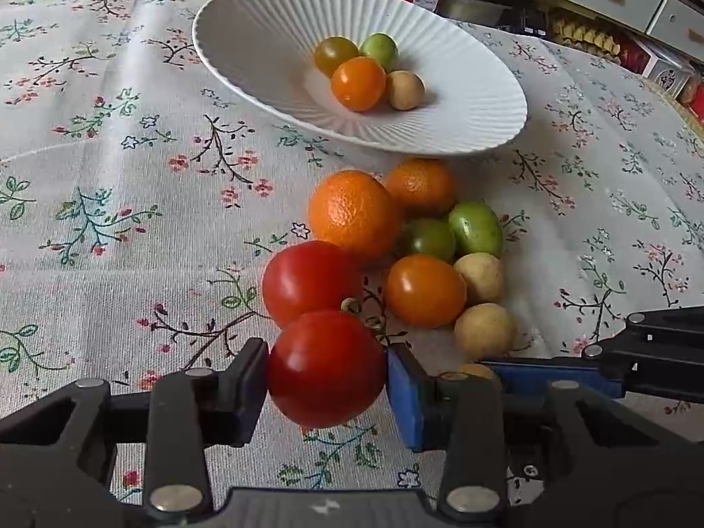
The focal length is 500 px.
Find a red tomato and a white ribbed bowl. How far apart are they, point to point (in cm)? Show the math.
Red tomato: pixel (326, 369), depth ~ 13.3 cm
White ribbed bowl: pixel (260, 45), depth ~ 30.0 cm
Offset across the image ~ 16.1 cm
Depth offset = 30.0 - 13.3 = 16.7 cm
Total distance = sqrt(offset across the image**2 + depth offset**2) = sqrt(16.1**2 + 16.7**2) = 23.2 cm
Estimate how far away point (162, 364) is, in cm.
17.7
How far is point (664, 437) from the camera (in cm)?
6.4
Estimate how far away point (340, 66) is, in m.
0.289
